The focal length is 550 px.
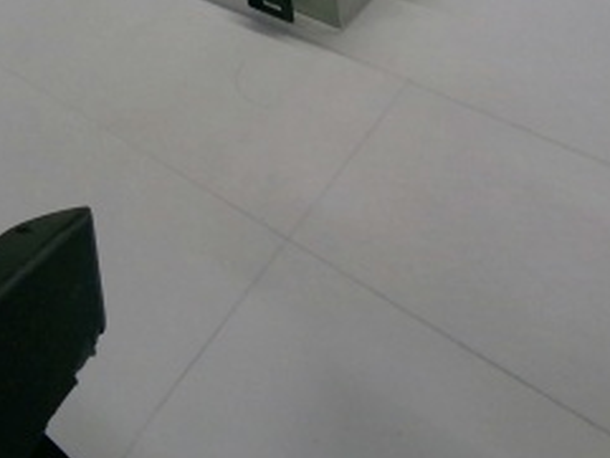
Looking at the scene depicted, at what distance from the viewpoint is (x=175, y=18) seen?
0.29 m

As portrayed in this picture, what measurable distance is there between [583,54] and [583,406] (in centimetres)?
15.2

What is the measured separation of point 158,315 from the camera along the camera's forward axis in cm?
21.9

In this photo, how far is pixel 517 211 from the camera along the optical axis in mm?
210

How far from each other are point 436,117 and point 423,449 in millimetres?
133

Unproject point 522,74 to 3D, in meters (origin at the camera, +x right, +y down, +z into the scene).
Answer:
(0.097, -0.069, 0.238)

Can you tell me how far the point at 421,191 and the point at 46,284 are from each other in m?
0.17

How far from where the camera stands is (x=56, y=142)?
0.879 feet

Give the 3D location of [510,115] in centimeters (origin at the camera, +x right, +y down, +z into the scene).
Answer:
(8.8, -4.9, 23.0)

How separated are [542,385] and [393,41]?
0.542ft

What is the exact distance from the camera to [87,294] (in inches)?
3.35

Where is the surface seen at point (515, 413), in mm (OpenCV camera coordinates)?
(68, 60, 180)

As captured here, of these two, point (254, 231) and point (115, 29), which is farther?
point (115, 29)

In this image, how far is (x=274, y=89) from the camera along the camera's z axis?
0.848ft

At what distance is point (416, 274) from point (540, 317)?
45mm

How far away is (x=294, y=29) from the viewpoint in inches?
10.76

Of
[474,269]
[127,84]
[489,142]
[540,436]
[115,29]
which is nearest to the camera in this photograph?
[540,436]

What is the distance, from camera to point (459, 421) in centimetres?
18.2

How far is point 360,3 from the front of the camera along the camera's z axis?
265 mm

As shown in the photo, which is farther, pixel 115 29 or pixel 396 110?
pixel 115 29

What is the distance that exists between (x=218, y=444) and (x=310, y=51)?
0.587 feet

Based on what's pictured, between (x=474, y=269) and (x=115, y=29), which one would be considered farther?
(x=115, y=29)

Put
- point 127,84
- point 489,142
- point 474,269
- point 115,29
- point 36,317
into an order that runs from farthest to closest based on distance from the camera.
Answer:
1. point 115,29
2. point 127,84
3. point 489,142
4. point 474,269
5. point 36,317
